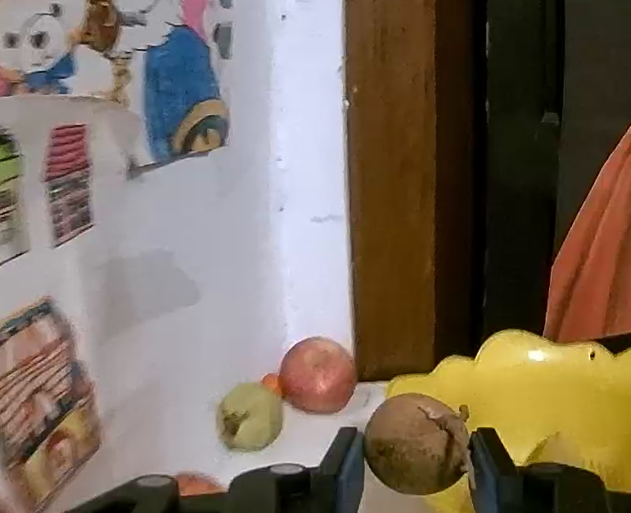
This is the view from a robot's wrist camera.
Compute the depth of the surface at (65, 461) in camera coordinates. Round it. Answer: 31 cm
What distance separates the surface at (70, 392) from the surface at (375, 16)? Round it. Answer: 38 cm
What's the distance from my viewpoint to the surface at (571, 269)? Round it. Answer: 77 cm
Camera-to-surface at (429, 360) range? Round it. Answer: 57 cm
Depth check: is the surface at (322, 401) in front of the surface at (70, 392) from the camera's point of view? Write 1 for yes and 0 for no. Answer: 0
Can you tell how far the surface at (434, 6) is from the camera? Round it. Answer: 48 cm
